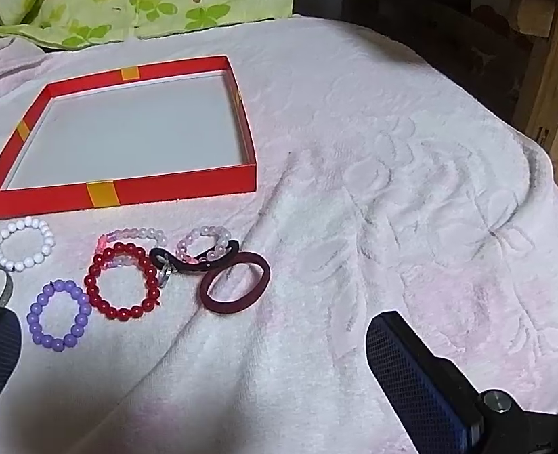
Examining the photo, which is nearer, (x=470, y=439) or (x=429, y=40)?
(x=470, y=439)

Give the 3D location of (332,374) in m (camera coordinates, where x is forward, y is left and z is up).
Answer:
(0.262, -0.038, -0.096)

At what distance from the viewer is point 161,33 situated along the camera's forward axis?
2.403 ft

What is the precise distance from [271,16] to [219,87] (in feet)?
1.169

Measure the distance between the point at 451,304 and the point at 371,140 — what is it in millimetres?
213

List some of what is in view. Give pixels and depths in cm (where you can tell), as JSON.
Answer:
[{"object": "purple bead bracelet", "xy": [58, 313]}, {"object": "white bead bracelet", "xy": [21, 244]}, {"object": "pink towel", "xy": [387, 227], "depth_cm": 34.9}, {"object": "shallow red box", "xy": [116, 194], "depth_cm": 35.5}, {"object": "red bead bracelet", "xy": [122, 281]}, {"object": "dark maroon band", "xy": [234, 281]}]

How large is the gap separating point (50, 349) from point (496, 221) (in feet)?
1.291

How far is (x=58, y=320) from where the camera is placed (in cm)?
27.2

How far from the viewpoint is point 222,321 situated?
281 mm

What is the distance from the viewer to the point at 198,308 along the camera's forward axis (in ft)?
0.949

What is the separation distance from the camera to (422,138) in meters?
0.451

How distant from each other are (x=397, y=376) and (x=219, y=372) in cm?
18.2

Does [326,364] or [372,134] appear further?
[372,134]

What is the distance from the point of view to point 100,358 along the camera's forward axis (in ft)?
0.841

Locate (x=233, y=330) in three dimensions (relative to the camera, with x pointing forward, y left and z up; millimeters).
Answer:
(278, 29, -71)

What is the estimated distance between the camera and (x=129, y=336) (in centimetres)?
27.0

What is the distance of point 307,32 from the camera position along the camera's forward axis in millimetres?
712

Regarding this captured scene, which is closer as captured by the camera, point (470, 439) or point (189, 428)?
point (470, 439)
